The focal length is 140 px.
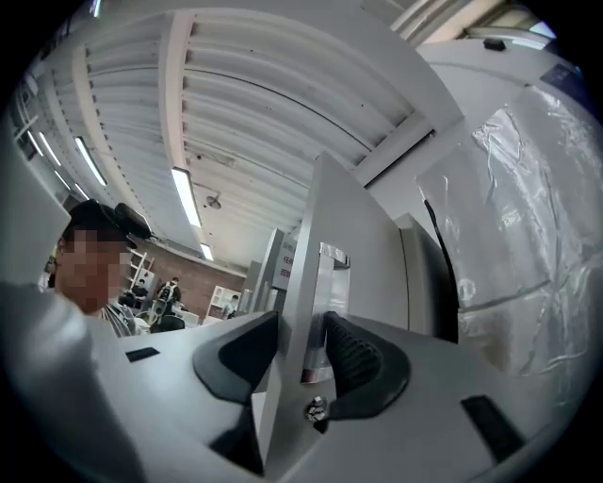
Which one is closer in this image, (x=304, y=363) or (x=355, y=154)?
(x=304, y=363)

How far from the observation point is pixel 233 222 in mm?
2492

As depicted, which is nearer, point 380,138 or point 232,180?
point 380,138

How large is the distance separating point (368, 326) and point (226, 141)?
1.697m

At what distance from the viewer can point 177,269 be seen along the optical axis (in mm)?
4067

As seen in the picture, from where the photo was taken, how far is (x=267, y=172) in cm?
144.0

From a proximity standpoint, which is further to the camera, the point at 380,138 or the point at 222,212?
the point at 222,212

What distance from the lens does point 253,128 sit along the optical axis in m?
1.027

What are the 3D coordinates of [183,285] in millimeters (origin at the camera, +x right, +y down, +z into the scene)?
(-4146, 1453, 4027)

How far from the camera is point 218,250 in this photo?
3987mm

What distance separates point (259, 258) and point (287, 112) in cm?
362.1

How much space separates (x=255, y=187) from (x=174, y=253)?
15.781 feet

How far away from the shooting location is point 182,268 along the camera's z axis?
13.641ft

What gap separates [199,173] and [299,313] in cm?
219.0

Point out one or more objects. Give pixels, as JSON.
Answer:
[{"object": "ceiling", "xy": [236, 112]}]

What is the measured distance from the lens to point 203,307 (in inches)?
162.31

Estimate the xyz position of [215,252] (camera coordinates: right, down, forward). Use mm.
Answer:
(-2806, 277, 4201)

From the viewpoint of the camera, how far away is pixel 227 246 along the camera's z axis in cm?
363.4
